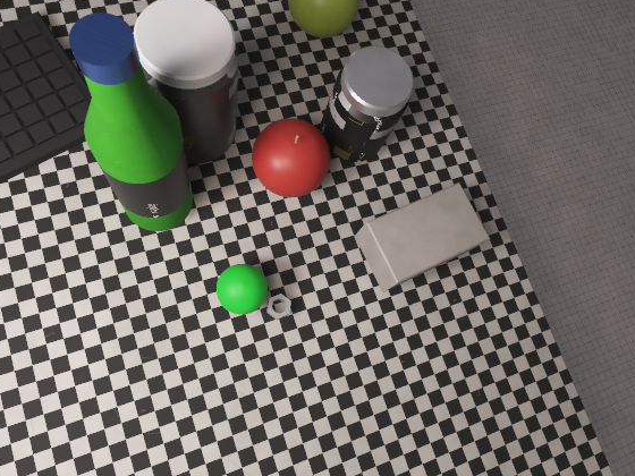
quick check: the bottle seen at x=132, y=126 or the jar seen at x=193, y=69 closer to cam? The bottle
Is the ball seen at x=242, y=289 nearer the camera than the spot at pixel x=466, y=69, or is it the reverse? The ball seen at x=242, y=289
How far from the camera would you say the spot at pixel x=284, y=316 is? 18.4 in
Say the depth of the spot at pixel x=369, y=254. 19.0 in
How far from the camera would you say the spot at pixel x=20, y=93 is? 18.4 in
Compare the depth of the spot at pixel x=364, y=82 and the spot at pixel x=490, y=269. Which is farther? The spot at pixel x=490, y=269
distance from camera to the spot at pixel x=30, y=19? 19.4 in
